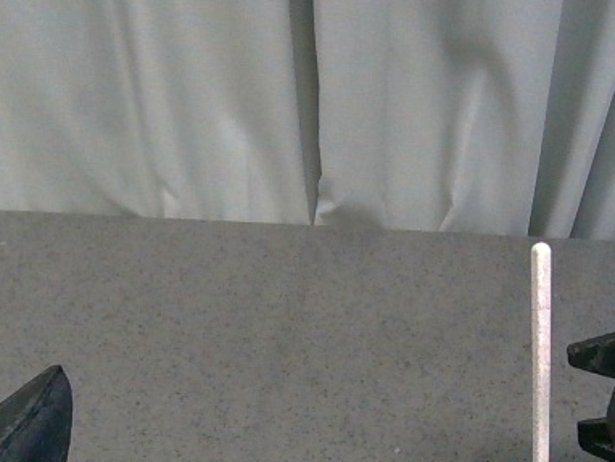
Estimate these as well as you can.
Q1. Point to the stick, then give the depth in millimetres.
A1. (543,411), 283 millimeters

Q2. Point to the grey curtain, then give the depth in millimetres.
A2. (279,37), 584 millimeters

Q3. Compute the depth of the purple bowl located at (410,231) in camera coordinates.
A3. purple bowl not visible

